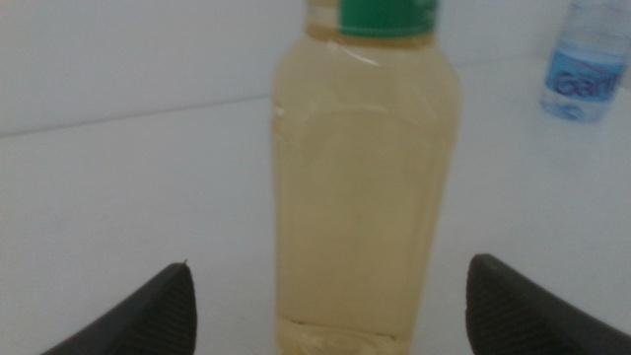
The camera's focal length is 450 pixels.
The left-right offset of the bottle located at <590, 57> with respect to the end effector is 0.248m to the right.
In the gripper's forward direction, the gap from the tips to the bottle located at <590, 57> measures 0.319m.
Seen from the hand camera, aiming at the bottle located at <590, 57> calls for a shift up.
